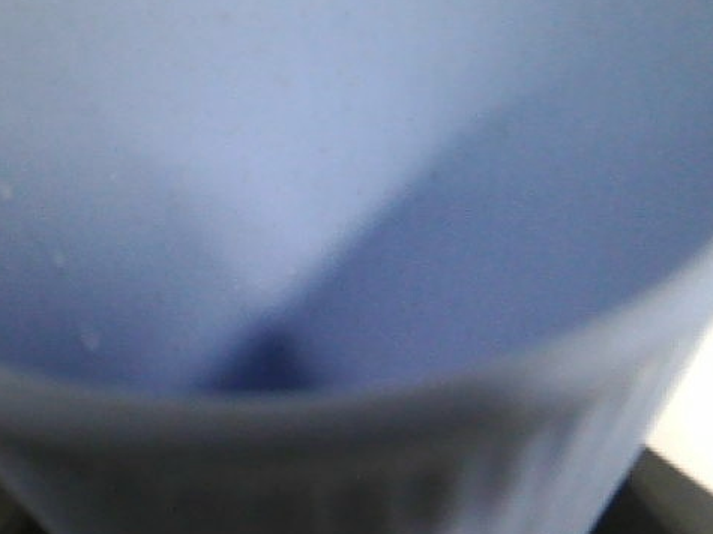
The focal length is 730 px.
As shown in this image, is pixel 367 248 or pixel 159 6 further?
pixel 367 248

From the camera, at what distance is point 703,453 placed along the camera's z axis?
453mm

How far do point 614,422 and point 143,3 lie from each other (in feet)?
0.267

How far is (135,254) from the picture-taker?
11.4 centimetres

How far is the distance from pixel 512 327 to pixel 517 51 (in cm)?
4.5

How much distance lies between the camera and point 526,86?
0.105 meters

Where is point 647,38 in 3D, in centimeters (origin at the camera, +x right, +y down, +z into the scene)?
(3.5, -2.8, 9.0)

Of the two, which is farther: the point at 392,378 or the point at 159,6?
the point at 392,378

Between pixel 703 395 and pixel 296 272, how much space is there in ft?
1.205

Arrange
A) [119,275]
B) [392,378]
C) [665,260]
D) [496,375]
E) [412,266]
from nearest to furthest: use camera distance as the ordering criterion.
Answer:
[496,375]
[665,260]
[119,275]
[412,266]
[392,378]

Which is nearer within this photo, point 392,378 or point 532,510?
point 532,510

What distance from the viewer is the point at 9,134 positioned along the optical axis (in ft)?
0.302

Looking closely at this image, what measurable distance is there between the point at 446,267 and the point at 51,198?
0.065m

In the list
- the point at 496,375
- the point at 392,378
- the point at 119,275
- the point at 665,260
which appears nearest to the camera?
the point at 496,375

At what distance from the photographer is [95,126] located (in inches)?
4.04

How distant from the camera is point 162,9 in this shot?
103 mm

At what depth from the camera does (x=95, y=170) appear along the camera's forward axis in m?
0.104

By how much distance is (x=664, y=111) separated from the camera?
0.088 m

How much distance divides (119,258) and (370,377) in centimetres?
5.8

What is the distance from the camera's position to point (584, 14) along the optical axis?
96 millimetres

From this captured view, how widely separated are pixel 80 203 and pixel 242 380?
53 mm

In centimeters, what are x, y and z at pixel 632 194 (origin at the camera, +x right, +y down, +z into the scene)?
(3.5, -0.9, 9.3)

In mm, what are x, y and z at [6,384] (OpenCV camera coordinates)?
(-24, 8, 51)
